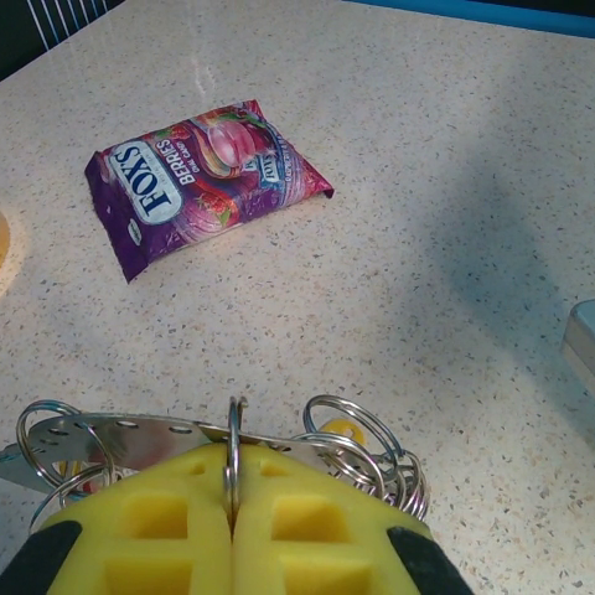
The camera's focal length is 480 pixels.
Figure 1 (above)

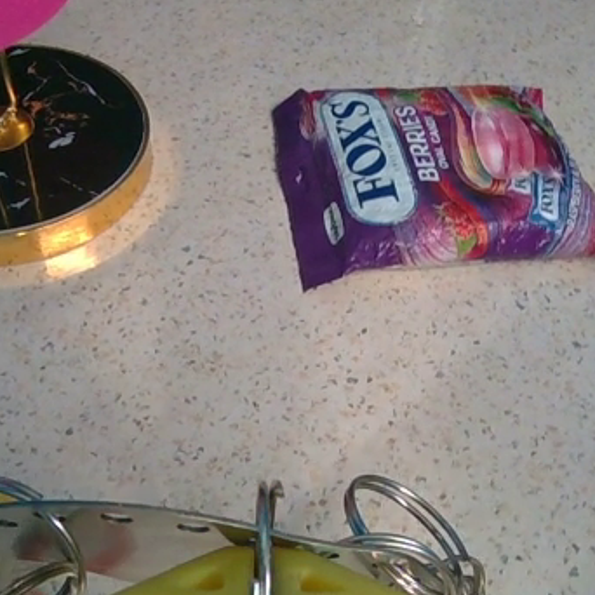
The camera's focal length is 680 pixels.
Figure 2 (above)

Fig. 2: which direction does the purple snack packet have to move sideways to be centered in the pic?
Left

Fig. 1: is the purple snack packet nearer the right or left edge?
Left

